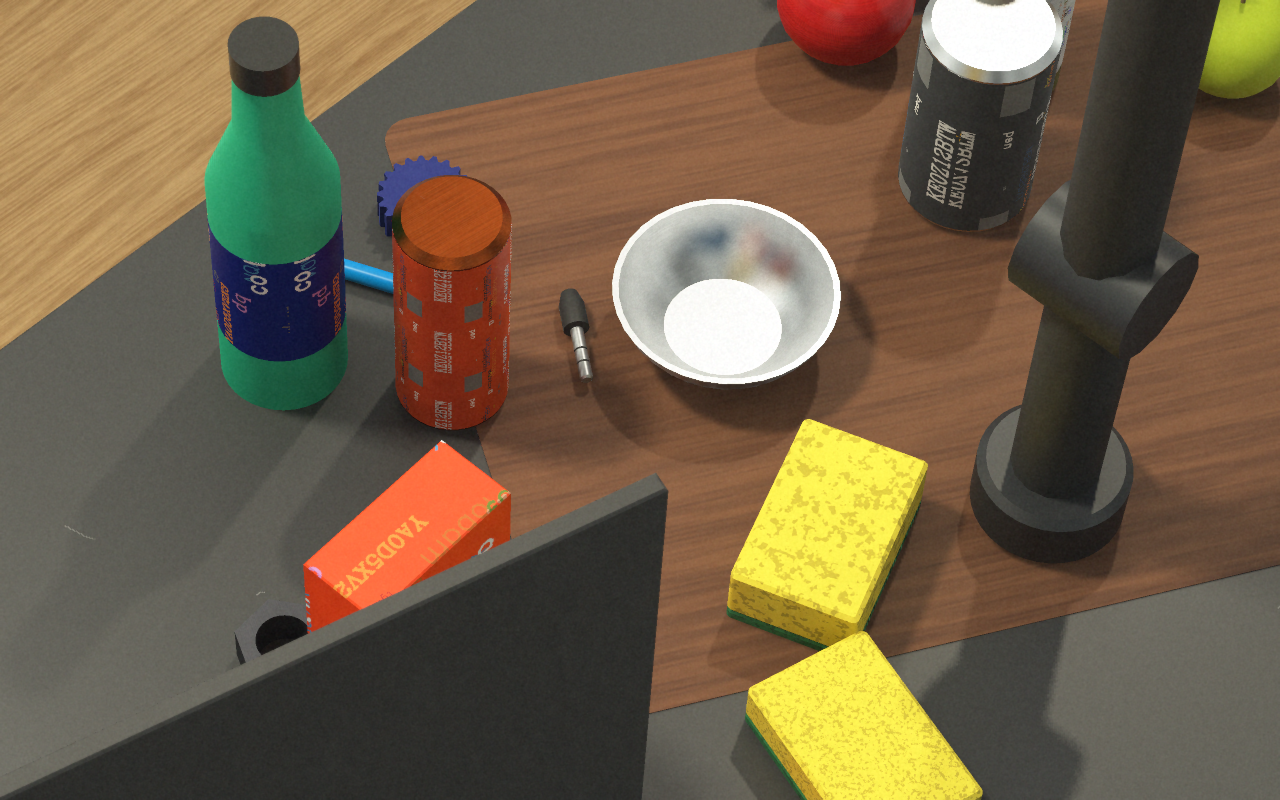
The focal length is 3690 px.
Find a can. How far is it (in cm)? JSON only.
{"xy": [978, 109], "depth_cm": 172.1}
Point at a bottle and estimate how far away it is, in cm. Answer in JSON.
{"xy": [275, 231], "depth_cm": 161.5}
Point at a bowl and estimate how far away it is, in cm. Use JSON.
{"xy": [726, 293], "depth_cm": 177.2}
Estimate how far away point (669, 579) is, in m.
1.685
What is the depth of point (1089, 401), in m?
1.612
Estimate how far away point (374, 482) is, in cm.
170.9
